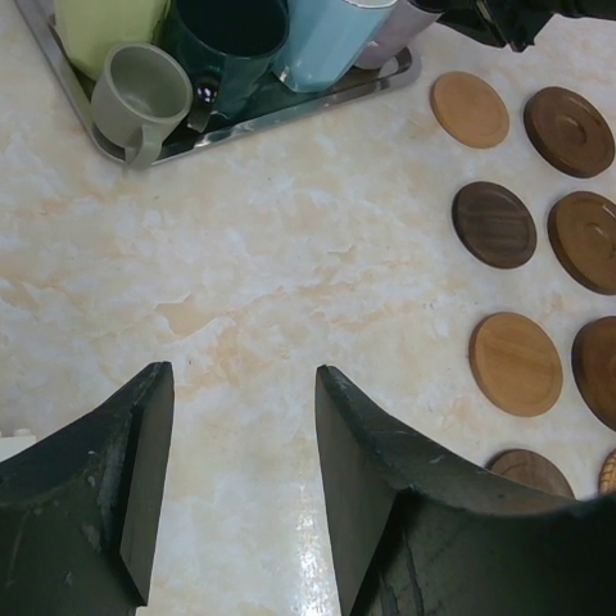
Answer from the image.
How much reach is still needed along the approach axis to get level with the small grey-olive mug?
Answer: 0.309 m.
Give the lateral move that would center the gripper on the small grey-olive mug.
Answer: Left 0.081 m.
